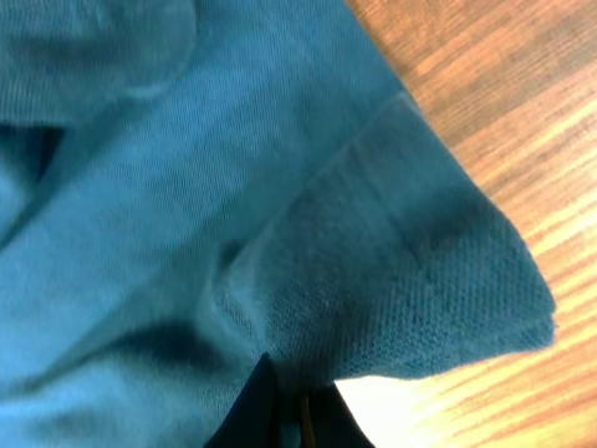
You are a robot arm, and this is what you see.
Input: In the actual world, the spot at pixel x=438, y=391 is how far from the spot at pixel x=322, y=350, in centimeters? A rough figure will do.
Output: approximately 12 centimetres
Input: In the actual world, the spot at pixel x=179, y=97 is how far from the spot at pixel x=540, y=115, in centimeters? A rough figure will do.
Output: approximately 13 centimetres
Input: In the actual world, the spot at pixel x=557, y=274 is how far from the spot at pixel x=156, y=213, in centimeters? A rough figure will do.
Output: approximately 16 centimetres
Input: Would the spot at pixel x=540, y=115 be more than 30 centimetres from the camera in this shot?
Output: no
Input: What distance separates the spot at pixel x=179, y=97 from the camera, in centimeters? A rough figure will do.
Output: approximately 15 centimetres
